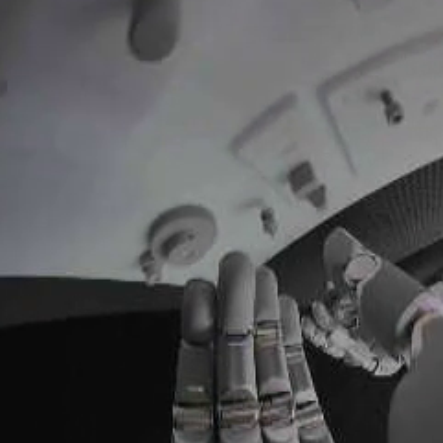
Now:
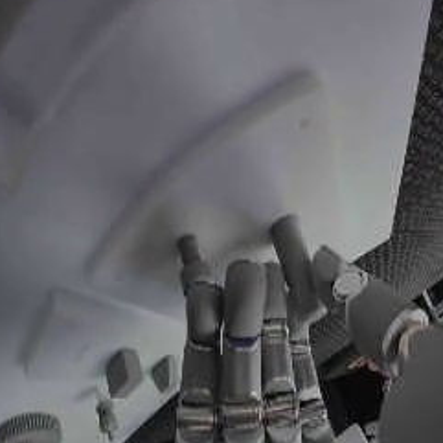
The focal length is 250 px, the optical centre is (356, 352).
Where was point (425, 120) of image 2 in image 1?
out of view
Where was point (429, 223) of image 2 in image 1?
out of view
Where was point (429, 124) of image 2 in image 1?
out of view
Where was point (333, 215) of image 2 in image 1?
out of view
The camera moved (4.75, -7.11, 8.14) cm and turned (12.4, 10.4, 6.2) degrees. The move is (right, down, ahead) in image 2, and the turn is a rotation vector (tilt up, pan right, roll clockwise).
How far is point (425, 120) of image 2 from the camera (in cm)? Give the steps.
In image 1: out of view, so can't triangulate
Depth by eye ≈ 11.7 cm
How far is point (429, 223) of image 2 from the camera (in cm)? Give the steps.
In image 1: out of view, so can't triangulate
Depth by eye ≈ 25.8 cm
